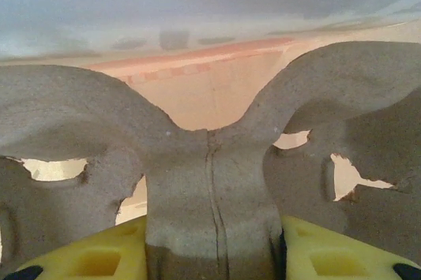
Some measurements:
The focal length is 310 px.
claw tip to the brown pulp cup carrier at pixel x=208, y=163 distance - 3.0 centimetres
